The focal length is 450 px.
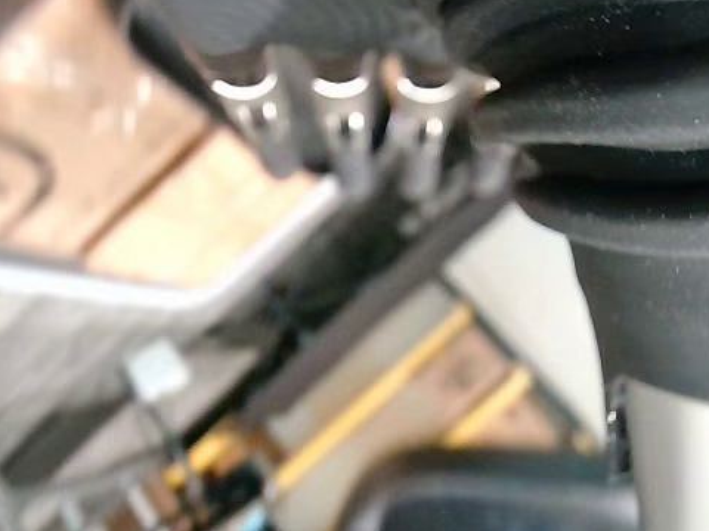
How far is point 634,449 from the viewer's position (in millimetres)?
80

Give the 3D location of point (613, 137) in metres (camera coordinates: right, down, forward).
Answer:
(0.031, -0.015, 0.053)

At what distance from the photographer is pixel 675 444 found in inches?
2.80

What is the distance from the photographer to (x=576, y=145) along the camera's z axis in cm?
6.1

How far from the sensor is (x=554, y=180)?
67mm

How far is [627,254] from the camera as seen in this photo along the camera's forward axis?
63 mm

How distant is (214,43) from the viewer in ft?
0.31

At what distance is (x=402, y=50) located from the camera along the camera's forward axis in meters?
0.09

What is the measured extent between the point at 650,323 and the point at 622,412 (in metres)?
0.02

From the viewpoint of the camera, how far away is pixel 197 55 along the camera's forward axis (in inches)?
3.91

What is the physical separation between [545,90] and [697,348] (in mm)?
42

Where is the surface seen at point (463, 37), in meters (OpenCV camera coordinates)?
(0.016, -0.033, 0.066)

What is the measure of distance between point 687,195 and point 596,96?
0.055 feet

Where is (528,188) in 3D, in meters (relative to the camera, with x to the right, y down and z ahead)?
(0.027, -0.012, 0.071)

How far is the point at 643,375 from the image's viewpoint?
0.07m
